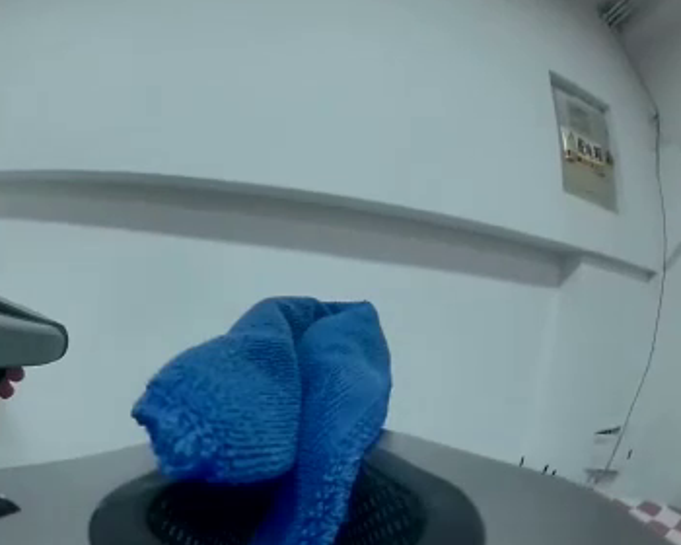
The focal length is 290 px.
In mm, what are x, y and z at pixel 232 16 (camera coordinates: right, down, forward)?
(-307, -808, 700)

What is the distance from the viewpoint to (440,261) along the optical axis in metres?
1.023

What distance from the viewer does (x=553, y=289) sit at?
1.150 m

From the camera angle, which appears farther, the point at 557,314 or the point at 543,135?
the point at 557,314

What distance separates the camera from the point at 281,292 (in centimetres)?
90.5

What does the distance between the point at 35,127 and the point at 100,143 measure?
0.940 ft

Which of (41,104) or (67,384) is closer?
(41,104)

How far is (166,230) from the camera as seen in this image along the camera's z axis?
818 millimetres

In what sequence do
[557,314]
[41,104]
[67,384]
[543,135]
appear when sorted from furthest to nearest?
[557,314], [543,135], [67,384], [41,104]

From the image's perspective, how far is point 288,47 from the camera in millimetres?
743

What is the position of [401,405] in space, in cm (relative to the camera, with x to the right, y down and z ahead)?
(22.8, 47.4, 100.3)

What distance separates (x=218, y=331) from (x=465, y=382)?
3.001ft

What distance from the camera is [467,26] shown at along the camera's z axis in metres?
0.891

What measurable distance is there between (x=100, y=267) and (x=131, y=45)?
0.736 metres

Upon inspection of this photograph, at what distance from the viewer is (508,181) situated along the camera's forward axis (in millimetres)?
913

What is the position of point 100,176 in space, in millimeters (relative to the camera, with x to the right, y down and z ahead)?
(-714, -298, 679)

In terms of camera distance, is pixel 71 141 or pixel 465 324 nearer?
pixel 71 141

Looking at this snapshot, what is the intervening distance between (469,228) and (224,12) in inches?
42.28

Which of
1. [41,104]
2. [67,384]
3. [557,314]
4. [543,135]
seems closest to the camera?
[41,104]

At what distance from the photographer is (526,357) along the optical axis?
3.685 ft

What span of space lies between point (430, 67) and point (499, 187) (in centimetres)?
45.0

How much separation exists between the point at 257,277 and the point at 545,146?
1140mm

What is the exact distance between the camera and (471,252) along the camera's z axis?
1052mm
